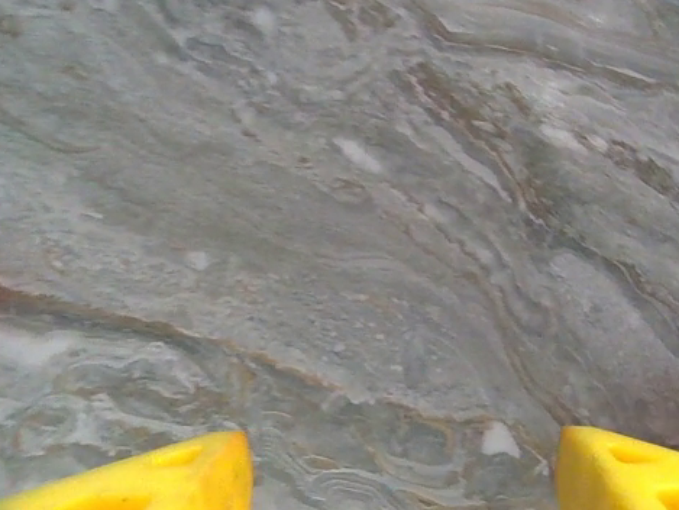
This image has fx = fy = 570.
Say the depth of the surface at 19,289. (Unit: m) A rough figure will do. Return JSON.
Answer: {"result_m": 0.27}
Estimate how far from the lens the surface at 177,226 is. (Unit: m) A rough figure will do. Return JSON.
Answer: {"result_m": 0.30}
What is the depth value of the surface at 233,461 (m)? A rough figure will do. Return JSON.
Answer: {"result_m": 0.09}
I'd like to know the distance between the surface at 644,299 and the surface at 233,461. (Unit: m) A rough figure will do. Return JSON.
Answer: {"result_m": 0.34}
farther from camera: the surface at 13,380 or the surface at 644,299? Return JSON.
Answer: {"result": "surface at 644,299"}
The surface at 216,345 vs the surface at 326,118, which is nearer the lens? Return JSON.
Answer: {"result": "surface at 216,345"}
